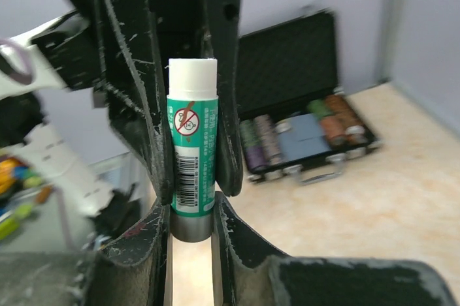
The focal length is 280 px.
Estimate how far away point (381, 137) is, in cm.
65.2
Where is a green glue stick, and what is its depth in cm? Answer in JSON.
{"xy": [192, 98], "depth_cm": 9.8}
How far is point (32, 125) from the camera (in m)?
0.44
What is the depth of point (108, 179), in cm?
83.4
